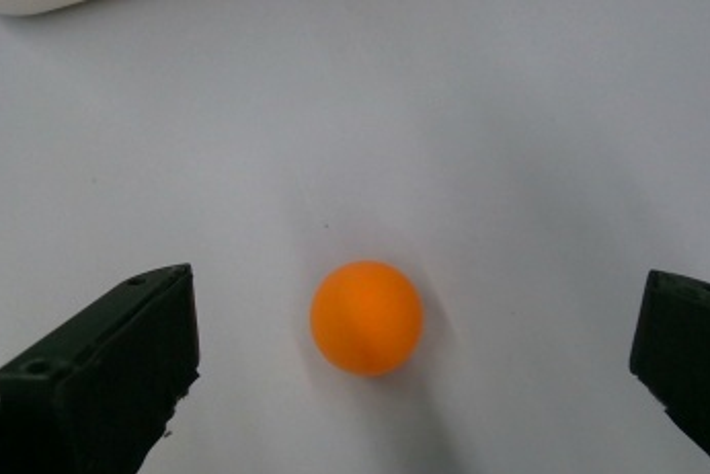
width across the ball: 38 mm
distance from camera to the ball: 142 mm
